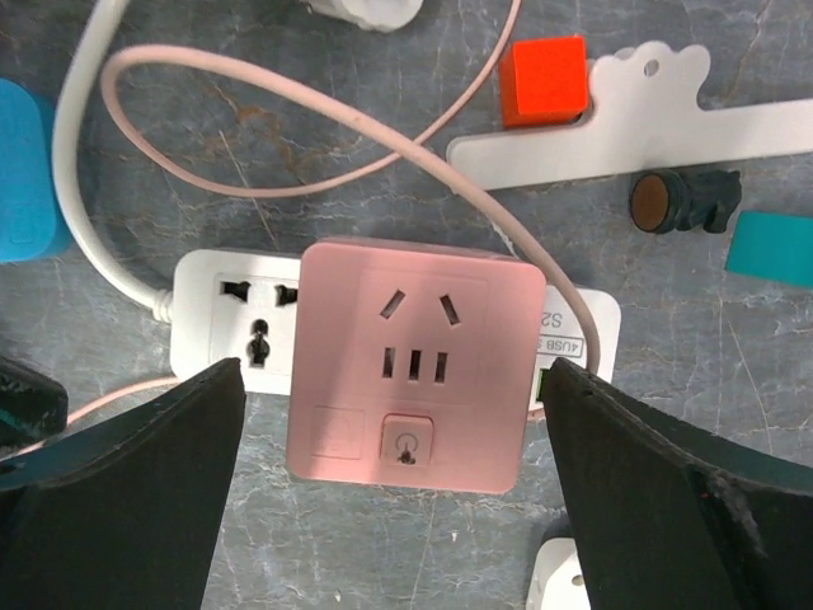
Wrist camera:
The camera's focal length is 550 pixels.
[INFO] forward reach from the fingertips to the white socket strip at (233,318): 1.4 inches
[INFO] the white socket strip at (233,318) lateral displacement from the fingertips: Left by 2.2 inches
